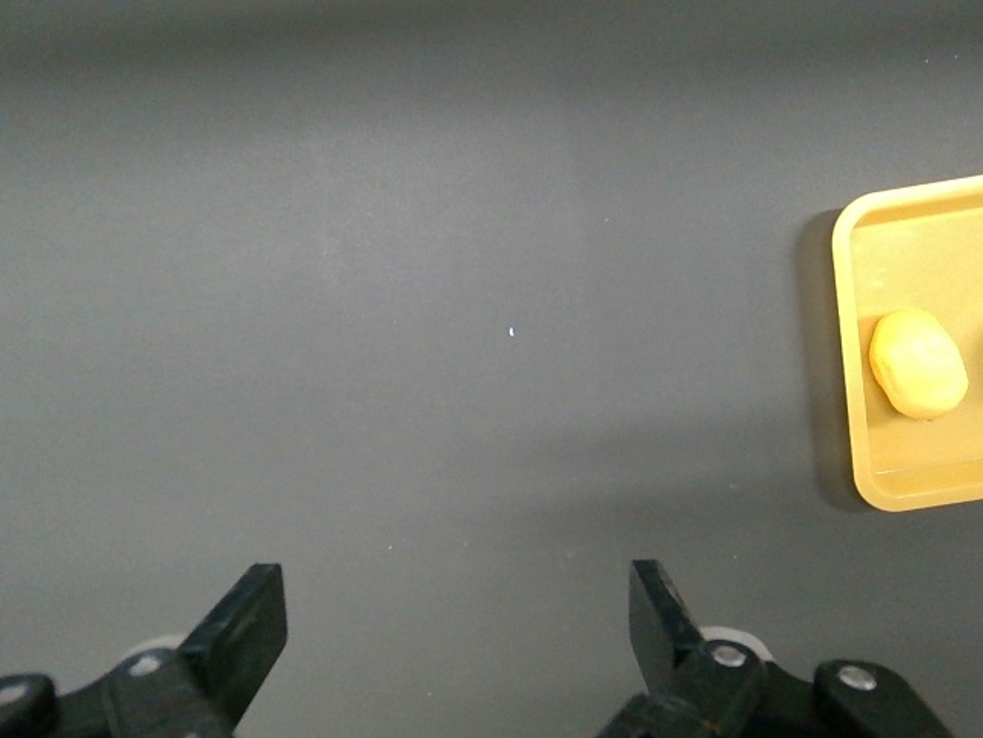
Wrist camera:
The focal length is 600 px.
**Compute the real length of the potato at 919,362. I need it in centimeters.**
8.5 cm

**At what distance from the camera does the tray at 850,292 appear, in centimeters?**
48.2 cm

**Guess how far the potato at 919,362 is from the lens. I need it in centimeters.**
44.1 cm

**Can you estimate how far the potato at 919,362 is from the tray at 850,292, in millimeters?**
76 mm

